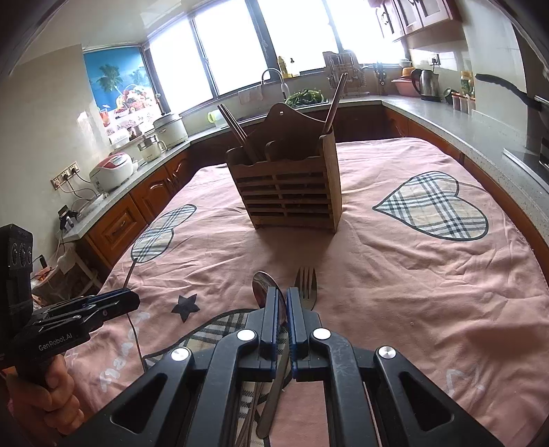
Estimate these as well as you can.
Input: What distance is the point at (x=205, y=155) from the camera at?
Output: About 62.6 in from the camera.
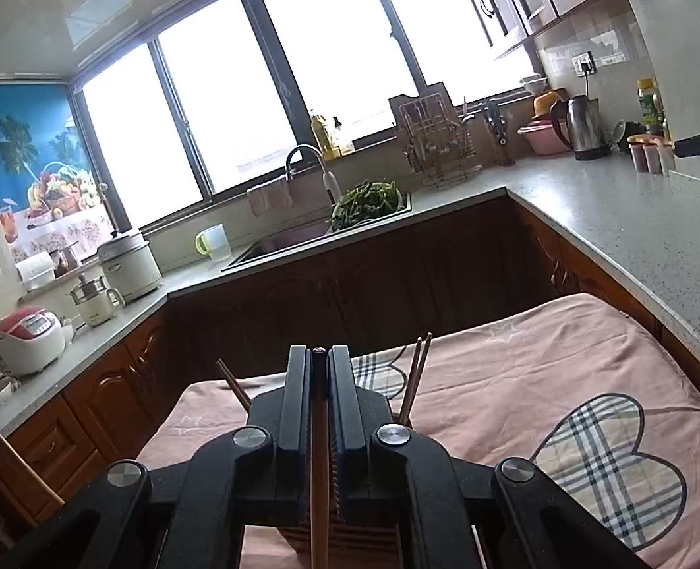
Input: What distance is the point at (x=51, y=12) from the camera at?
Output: About 47.8 in from the camera.
